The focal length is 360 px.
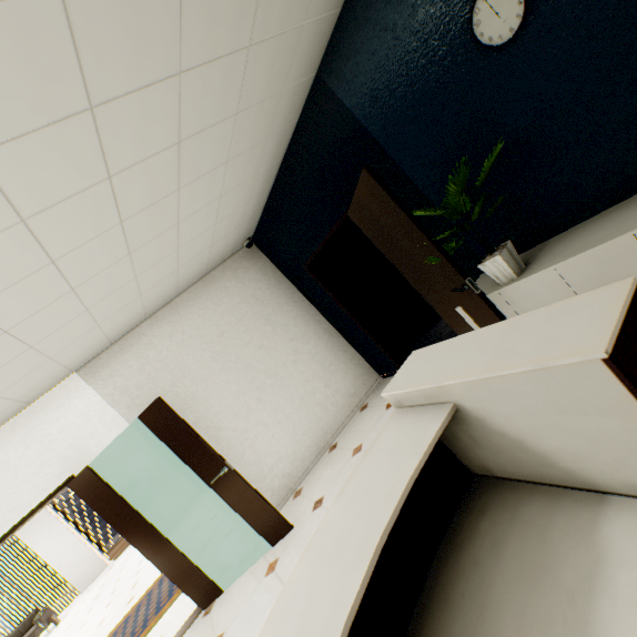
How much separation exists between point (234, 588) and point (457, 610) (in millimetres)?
3769

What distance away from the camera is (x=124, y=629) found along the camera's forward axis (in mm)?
5470

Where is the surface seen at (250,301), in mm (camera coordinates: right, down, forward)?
(-1001, -243, 5278)

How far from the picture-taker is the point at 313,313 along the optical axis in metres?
5.59

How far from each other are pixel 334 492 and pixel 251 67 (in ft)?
12.7

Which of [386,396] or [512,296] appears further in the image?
[512,296]

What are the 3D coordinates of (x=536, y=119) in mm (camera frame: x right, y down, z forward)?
(1350, -1227, 2191)

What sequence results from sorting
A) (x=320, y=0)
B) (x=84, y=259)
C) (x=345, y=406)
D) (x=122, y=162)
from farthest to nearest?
(x=345, y=406) > (x=84, y=259) > (x=320, y=0) > (x=122, y=162)

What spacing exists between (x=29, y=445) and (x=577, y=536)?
194 inches

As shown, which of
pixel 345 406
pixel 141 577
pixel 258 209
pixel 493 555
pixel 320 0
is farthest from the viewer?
pixel 141 577

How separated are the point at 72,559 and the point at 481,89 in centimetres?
1618

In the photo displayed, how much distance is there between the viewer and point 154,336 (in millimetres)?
4676

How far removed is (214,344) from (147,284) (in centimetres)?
137

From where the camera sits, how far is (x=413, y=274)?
3360mm

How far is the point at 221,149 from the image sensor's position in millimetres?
2801

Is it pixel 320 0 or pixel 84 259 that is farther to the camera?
pixel 84 259

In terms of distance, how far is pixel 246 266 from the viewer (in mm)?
5416

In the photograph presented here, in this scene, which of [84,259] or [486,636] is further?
[84,259]

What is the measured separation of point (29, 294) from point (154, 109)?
1.50 metres

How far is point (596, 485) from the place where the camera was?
94 centimetres

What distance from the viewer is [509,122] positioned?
7.53 ft

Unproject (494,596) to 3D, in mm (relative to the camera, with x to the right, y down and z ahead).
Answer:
(486, 769, 946)

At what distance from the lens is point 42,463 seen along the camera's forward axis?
12.8ft
